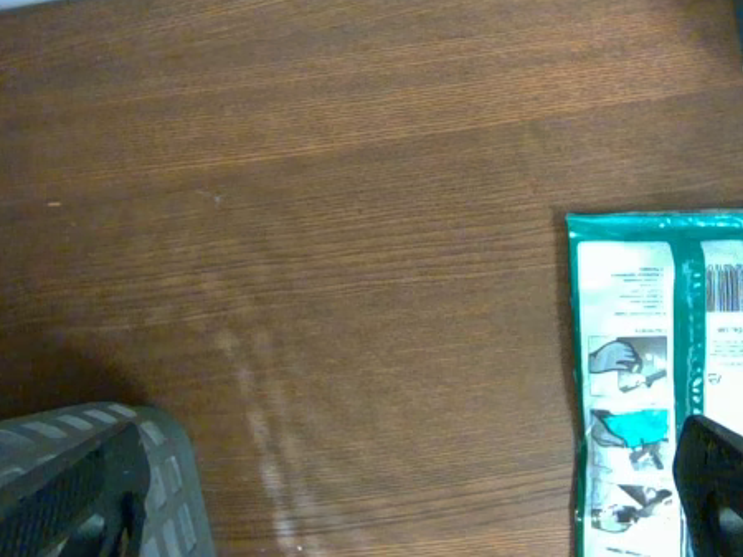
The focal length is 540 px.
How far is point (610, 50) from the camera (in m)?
0.374
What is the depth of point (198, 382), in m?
0.386
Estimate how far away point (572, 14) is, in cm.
37.7
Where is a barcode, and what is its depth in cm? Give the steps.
Position in the image: (733, 295)
Endpoints: (733, 265), (733, 311)
Span in pixels = 311 - 265 = 46 px
Actual span ≈ 3.0 cm
Distance = focal length * actual span / span in pixels = 540 * 3.0 / 46 = 35.2 cm
